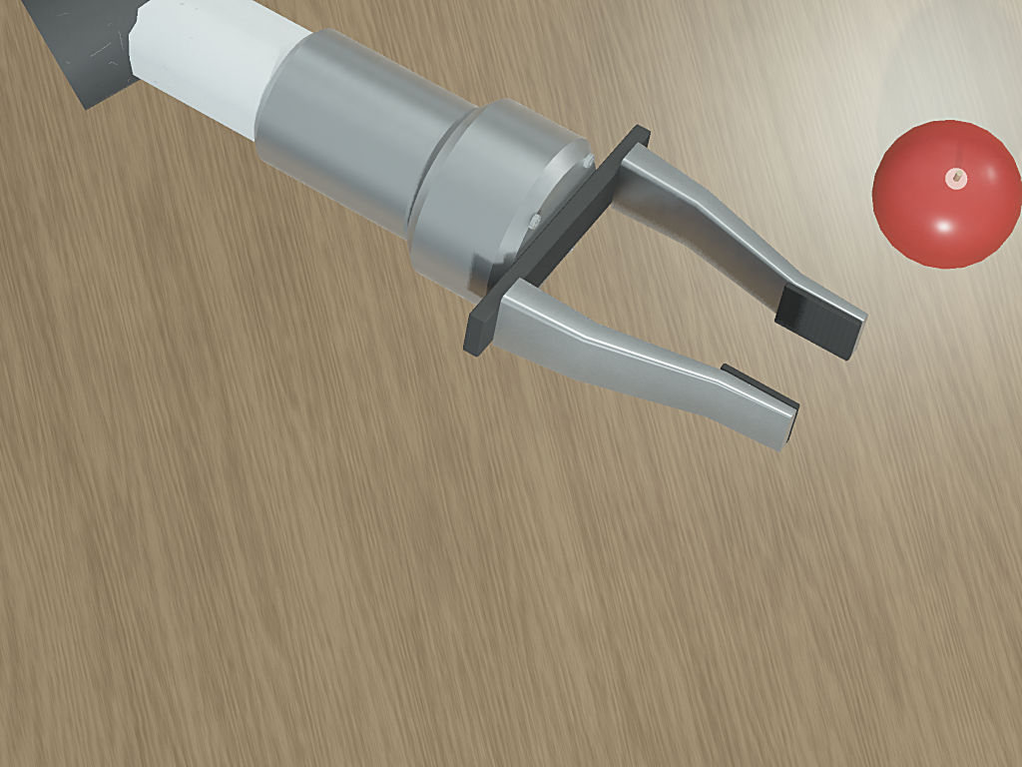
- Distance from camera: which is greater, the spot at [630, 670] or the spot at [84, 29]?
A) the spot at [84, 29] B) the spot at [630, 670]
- B
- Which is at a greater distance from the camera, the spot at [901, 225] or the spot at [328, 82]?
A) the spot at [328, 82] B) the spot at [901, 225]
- B
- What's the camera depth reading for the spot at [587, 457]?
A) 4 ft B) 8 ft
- A
